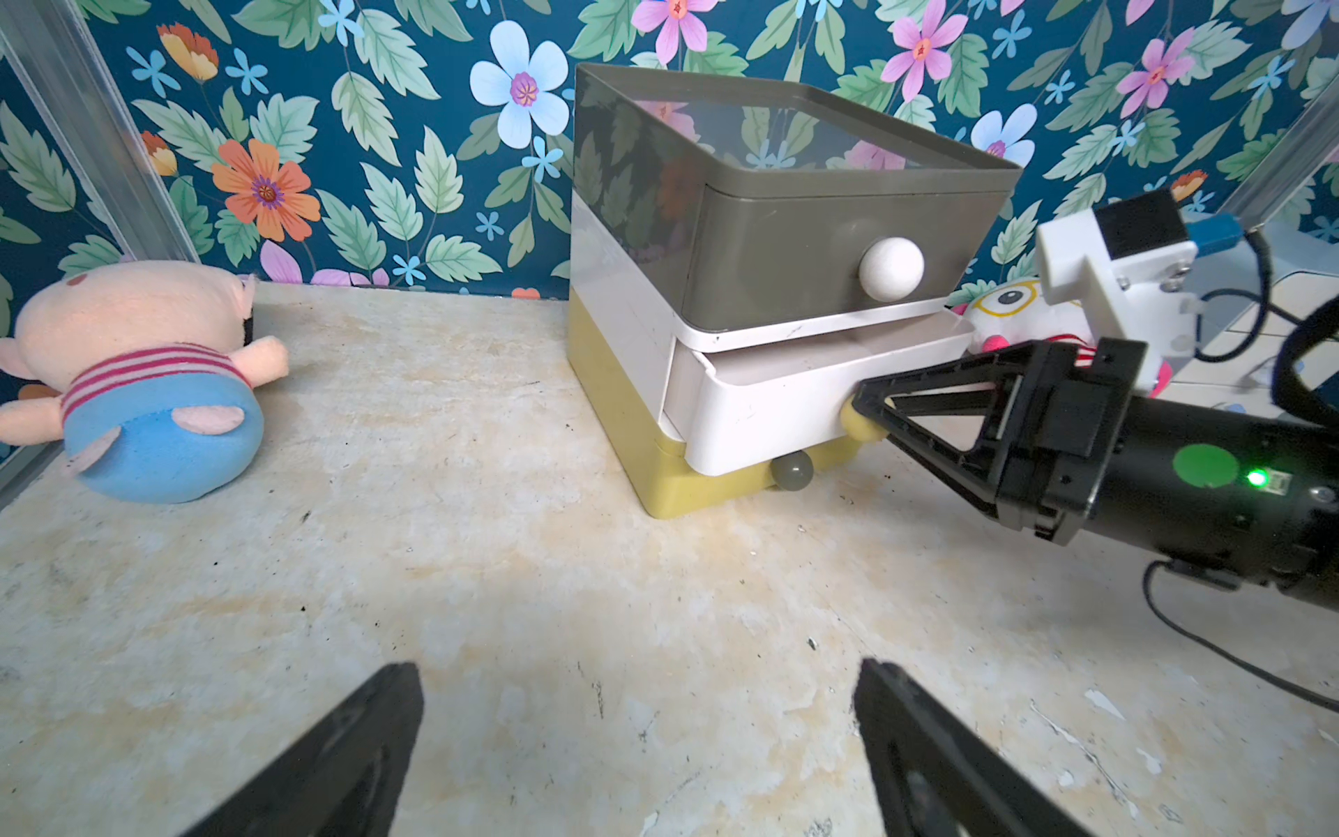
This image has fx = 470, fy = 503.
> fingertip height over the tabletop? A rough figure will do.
approximately 17 centimetres
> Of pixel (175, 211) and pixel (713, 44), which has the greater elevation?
pixel (713, 44)
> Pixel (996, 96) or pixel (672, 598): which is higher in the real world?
pixel (996, 96)
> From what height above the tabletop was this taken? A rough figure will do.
approximately 27 centimetres
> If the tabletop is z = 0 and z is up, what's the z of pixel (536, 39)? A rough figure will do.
approximately 21 centimetres
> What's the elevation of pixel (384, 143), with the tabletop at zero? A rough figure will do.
approximately 12 centimetres
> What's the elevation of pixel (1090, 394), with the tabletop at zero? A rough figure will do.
approximately 18 centimetres
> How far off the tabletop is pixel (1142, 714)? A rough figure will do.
approximately 0 centimetres
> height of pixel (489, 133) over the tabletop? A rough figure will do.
approximately 14 centimetres
